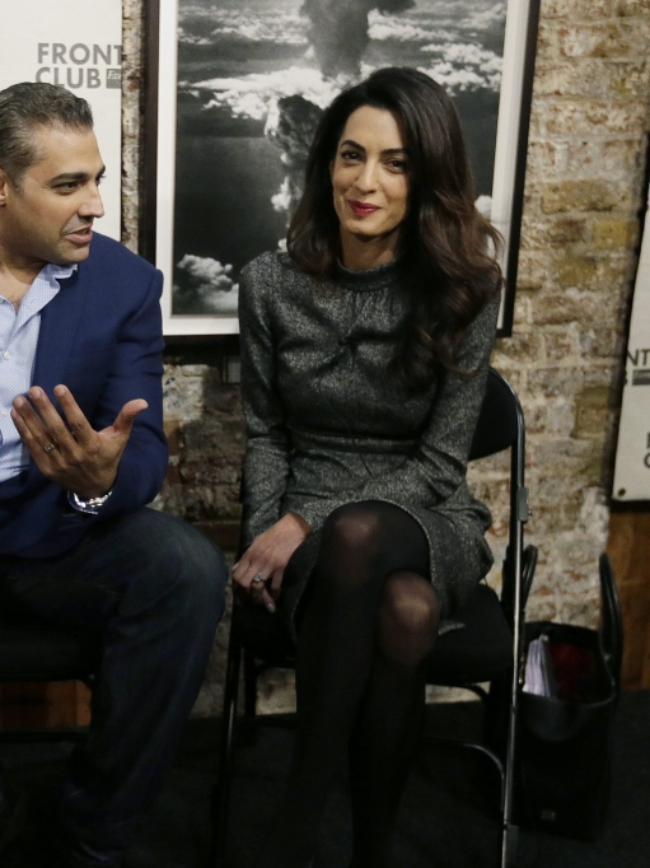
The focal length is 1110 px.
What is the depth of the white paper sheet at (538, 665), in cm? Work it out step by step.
Endpoints: (540, 635), (540, 695)
Actual span ~ 14.6 cm
Span in the image = 695 - 635 = 60 px
Depth = focal length * actual span / span in the image = 1110 * 14.6 / 60 = 270.1 cm
